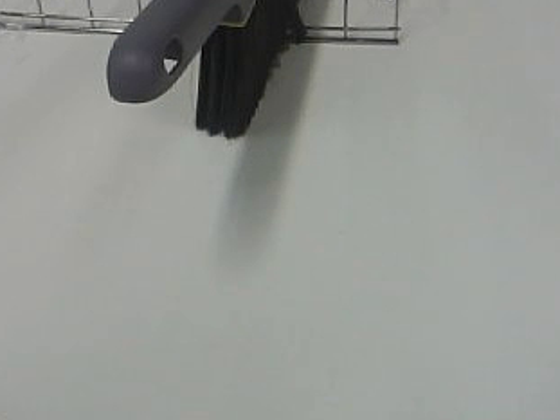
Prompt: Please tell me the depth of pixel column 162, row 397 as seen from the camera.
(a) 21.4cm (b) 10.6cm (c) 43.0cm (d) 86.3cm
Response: (c) 43.0cm

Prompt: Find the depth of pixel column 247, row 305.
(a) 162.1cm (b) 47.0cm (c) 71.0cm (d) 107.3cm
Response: (b) 47.0cm

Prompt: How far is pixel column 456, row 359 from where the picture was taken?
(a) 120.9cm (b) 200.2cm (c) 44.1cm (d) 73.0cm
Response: (c) 44.1cm

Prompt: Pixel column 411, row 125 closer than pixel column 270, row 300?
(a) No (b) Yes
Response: (a) No

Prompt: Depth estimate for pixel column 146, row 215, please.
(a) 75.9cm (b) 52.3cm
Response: (b) 52.3cm

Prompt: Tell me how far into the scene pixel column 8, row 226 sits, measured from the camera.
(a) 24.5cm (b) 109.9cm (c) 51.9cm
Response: (c) 51.9cm

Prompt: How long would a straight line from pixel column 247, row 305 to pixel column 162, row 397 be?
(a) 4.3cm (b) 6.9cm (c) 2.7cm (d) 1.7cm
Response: (b) 6.9cm

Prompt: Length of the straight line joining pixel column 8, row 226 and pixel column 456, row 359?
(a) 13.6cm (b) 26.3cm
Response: (b) 26.3cm

